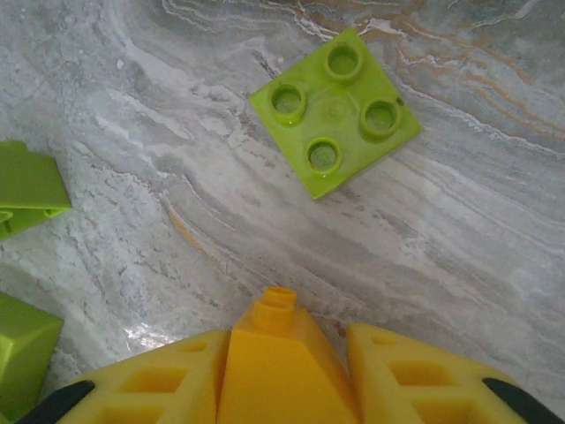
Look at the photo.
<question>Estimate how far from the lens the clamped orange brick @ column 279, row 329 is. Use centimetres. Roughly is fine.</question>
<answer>8 centimetres.</answer>
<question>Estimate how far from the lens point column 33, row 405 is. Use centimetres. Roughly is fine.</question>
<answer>11 centimetres.</answer>
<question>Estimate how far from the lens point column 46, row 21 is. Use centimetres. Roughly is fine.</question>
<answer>12 centimetres.</answer>
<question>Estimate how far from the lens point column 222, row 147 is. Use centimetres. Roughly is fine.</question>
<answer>11 centimetres.</answer>
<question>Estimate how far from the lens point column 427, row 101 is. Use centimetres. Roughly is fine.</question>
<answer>10 centimetres.</answer>
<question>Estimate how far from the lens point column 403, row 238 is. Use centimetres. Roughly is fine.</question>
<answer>10 centimetres.</answer>
